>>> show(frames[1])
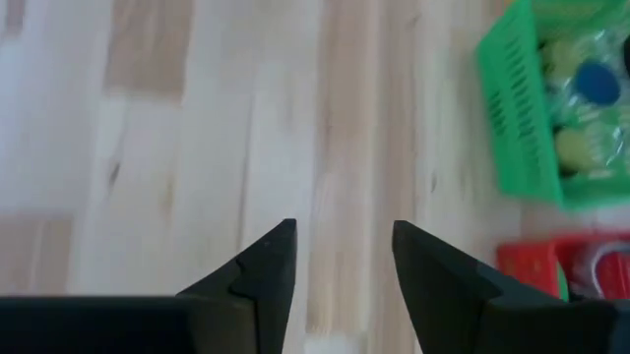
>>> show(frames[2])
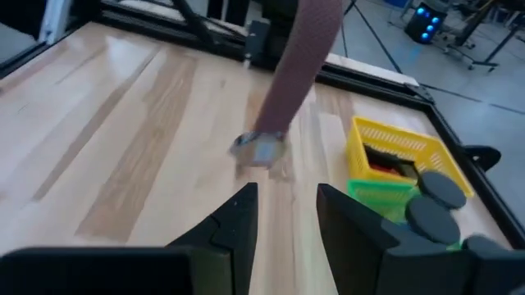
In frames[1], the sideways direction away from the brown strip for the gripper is right.
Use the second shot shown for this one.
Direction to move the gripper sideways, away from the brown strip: right.
